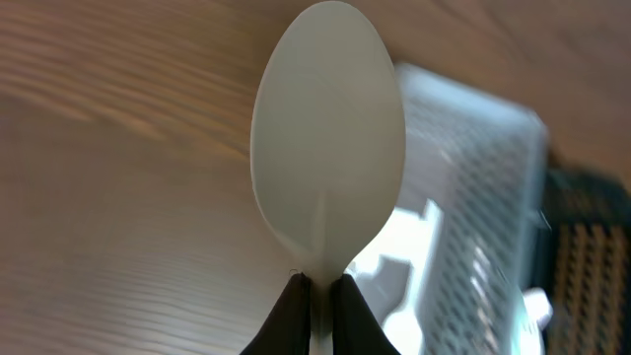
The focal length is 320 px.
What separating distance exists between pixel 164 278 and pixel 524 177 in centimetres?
29.9

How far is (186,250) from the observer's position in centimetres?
27.1

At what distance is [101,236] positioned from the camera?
10.17 inches

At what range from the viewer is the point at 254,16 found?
0.31m

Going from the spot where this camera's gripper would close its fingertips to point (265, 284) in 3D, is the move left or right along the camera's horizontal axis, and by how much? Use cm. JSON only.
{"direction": "left", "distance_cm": 4.5}

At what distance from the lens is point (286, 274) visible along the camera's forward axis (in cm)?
28.8

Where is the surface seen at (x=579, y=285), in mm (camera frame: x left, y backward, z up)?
(-238, -289, -98)

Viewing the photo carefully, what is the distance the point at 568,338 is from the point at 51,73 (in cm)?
50.6

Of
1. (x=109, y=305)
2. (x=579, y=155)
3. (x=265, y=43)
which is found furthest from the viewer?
(x=579, y=155)

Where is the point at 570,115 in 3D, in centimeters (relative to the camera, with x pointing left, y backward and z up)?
(-30.3, -38.1, 7.5)

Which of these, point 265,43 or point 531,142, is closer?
point 531,142

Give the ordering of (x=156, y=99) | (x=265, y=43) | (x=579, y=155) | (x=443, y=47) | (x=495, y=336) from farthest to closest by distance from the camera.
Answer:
(x=579, y=155), (x=443, y=47), (x=265, y=43), (x=156, y=99), (x=495, y=336)

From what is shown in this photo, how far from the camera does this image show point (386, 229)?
310 mm

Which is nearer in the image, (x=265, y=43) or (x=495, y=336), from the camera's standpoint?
(x=495, y=336)

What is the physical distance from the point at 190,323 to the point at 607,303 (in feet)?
1.16

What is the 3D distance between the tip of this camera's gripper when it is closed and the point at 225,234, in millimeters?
202

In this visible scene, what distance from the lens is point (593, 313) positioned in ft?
0.90

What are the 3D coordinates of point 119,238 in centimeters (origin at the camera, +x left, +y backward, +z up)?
(16.3, -26.1, -4.9)

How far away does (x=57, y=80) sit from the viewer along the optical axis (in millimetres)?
265

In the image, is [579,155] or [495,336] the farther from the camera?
[579,155]

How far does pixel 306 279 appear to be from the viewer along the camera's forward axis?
0.292 feet

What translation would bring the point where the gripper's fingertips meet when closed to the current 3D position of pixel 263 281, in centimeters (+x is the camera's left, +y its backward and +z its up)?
(4.7, -18.7, -5.8)

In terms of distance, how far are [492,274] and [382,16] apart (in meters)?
0.27

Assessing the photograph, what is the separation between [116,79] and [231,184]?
13.4cm

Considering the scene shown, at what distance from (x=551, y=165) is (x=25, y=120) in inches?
20.46

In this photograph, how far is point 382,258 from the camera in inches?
12.04

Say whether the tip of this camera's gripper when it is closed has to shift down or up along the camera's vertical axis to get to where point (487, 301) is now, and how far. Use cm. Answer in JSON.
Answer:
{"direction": "down", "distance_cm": 6.2}
